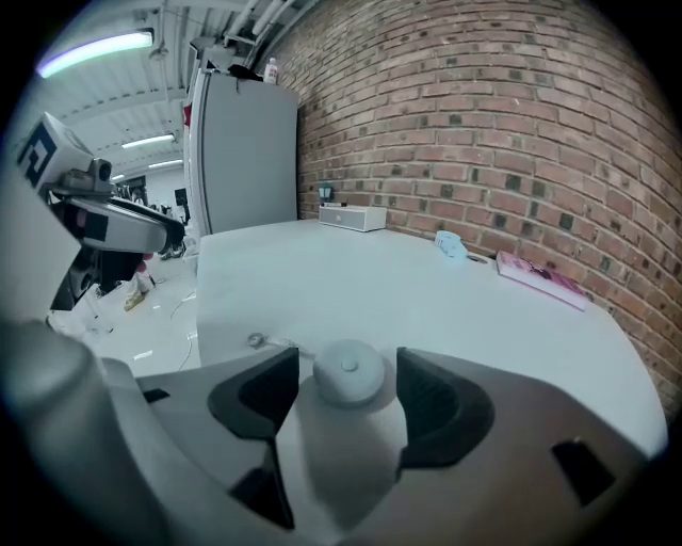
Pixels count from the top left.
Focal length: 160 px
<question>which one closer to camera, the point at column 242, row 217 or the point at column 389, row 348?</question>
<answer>the point at column 389, row 348</answer>
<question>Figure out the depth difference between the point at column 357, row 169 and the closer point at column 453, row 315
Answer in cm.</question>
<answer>45.4 centimeters</answer>
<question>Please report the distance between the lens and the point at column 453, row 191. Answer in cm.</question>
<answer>41.1 centimeters</answer>
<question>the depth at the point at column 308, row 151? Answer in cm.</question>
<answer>80.1 centimeters</answer>
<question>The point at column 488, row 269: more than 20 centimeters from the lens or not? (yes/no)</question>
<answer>yes</answer>
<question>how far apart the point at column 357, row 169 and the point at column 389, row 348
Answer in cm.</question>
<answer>71.0 centimeters</answer>
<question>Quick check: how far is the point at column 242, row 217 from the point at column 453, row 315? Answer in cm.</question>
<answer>91.0 centimeters</answer>
